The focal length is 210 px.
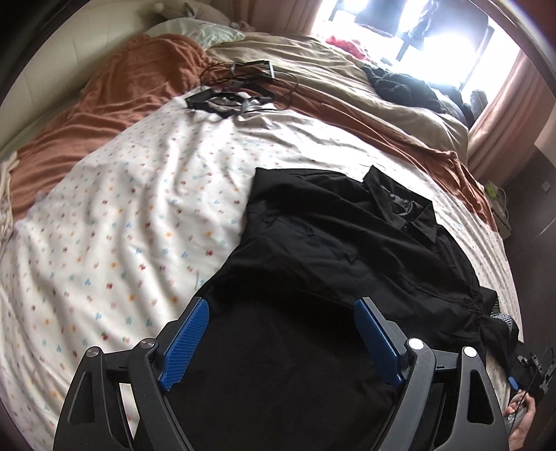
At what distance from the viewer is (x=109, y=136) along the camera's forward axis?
0.906 ft

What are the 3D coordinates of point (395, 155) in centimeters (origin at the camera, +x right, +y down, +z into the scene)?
(32.5, -23.9, 49.9)

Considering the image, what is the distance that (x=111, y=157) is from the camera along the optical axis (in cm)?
24.2

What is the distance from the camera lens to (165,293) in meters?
0.18

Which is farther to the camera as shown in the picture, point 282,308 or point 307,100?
point 307,100

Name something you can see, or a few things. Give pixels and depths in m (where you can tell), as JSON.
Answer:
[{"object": "bright window", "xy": [417, 24]}, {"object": "black collared shirt", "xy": [347, 250], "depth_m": 0.252}, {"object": "white flower-print sheet", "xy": [121, 215], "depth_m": 0.206}, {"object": "brown blanket", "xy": [104, 97]}]

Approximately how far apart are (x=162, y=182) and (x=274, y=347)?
0.24 meters

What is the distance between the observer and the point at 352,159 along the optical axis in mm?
417

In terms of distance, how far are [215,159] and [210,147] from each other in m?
0.03

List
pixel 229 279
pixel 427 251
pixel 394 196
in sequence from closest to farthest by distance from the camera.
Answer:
pixel 229 279 < pixel 427 251 < pixel 394 196

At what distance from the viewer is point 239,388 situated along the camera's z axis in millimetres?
139

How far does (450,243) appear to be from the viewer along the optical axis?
0.35 metres

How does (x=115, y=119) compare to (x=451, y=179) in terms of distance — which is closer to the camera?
(x=115, y=119)

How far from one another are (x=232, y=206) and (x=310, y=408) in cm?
24.0

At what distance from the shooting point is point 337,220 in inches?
10.76

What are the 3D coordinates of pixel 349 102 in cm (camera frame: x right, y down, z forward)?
(22.1, -43.9, 54.9)

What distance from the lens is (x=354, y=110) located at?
0.53 metres

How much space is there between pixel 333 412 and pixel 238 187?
0.952 ft
